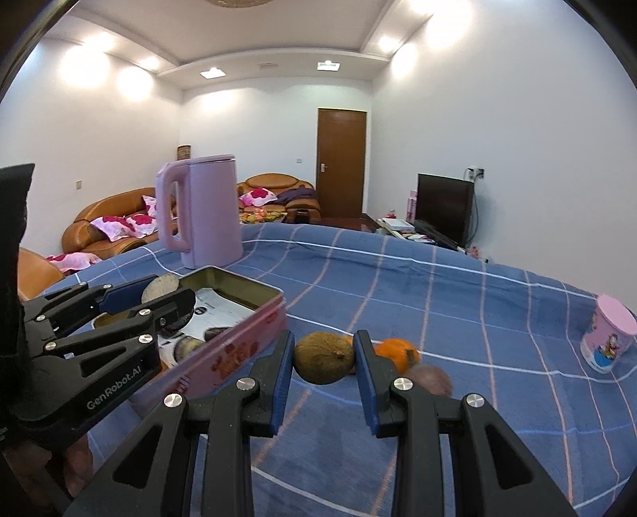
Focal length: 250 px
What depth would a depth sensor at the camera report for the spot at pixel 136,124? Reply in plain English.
About 2.3 metres.
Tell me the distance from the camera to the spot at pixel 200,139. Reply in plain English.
Estimated at 3.6 metres.
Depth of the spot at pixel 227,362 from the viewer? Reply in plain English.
0.2 metres, roughly.
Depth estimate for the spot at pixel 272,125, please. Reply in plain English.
3.7 metres, roughly.
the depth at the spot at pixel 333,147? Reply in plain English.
Estimated at 3.9 metres.
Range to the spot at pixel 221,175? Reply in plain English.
Depth: 0.4 metres.
